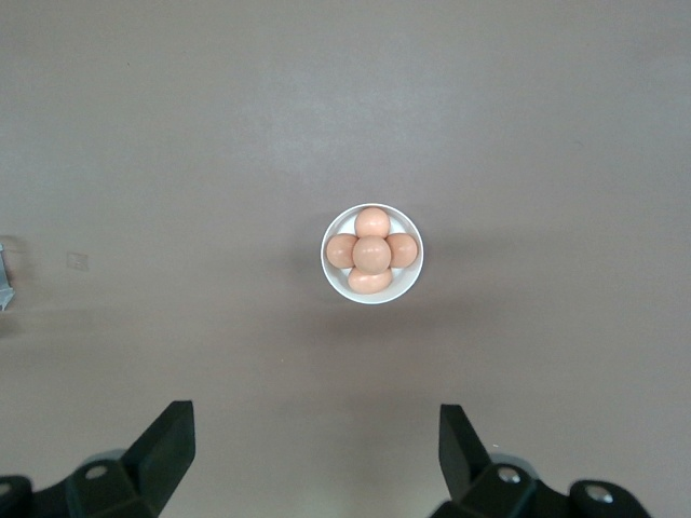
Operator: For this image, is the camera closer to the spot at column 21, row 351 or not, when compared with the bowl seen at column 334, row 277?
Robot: no
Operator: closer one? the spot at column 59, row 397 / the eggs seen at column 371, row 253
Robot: the eggs seen at column 371, row 253
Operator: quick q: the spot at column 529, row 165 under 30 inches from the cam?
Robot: yes
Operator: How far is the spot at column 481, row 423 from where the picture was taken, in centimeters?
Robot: I'd say 57.5 centimeters.
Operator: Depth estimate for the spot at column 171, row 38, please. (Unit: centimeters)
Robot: The depth is 49.7 centimeters.
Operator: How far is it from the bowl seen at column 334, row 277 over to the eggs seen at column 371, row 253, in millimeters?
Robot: Close to 61 millimeters.
